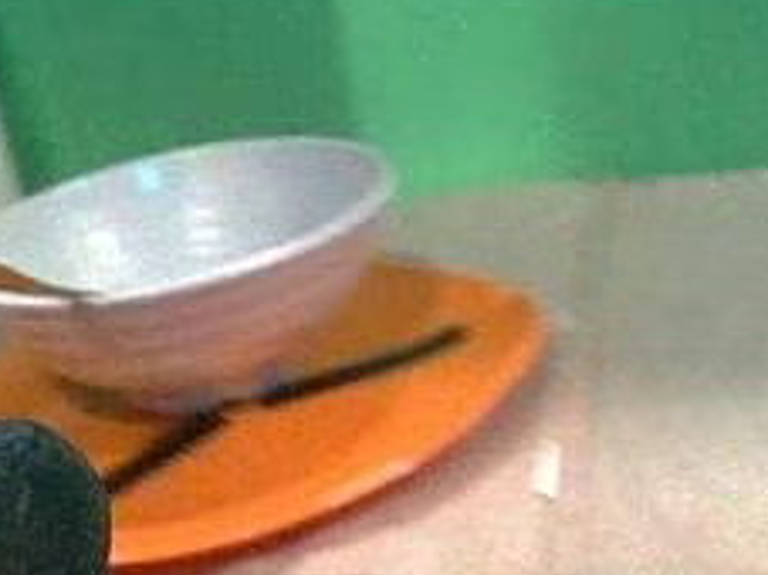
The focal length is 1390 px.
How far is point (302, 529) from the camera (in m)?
0.415
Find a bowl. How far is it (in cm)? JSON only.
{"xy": [214, 302], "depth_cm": 43.5}
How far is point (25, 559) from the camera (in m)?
0.087
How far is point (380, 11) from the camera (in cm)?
63.8
